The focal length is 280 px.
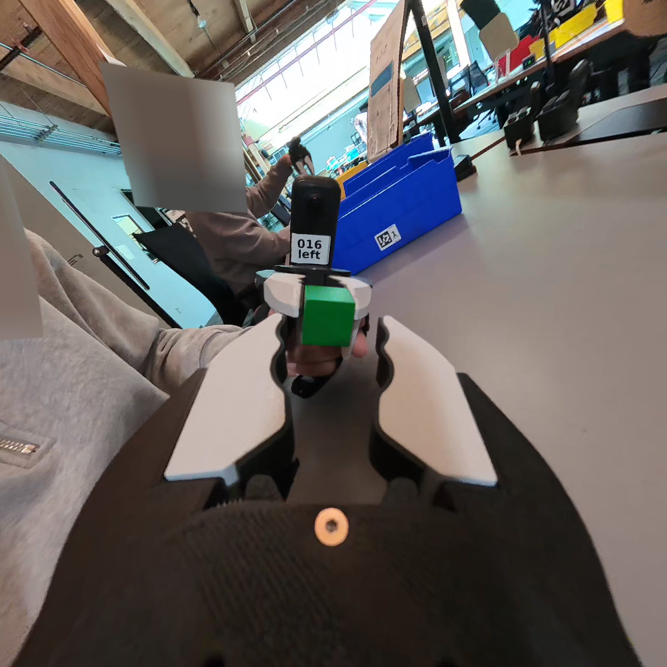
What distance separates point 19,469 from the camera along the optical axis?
0.599ft

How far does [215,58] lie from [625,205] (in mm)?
6897

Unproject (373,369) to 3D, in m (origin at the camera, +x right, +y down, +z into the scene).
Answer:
(0.041, 0.037, 0.286)

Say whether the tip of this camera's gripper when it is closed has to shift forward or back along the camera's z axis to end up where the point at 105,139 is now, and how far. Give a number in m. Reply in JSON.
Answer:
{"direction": "forward", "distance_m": 4.581}

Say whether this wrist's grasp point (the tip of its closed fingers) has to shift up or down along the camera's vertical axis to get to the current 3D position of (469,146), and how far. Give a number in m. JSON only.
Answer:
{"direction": "up", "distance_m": 0.577}

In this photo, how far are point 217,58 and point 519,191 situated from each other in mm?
6359

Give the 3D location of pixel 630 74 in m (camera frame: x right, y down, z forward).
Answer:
(1.702, -1.481, 1.602)

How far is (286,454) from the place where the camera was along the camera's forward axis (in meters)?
0.075

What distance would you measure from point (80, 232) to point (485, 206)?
4.534 m

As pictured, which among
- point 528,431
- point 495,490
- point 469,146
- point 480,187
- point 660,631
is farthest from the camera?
point 469,146

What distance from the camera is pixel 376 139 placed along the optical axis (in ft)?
4.045

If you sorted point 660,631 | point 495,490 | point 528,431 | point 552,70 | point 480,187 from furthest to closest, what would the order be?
1. point 552,70
2. point 480,187
3. point 528,431
4. point 660,631
5. point 495,490

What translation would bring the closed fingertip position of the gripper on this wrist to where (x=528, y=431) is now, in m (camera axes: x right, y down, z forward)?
(0.116, 0.065, 0.019)

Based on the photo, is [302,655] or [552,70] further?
[552,70]

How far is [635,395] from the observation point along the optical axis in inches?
5.96

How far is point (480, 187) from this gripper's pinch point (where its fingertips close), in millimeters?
558

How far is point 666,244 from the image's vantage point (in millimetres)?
215

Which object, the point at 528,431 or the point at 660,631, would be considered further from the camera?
the point at 528,431

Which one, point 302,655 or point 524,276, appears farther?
point 524,276

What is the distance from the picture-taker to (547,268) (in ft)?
0.871

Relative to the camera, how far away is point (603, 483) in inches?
5.16

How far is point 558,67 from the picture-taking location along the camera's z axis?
167.1cm

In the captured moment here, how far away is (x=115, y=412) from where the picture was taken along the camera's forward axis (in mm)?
238

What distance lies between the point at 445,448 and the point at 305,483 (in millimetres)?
184

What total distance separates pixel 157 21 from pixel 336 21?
3.060 m

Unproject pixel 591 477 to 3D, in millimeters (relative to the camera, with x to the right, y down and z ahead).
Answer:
(125, 69, 135)

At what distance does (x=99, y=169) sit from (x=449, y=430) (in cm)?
609.3
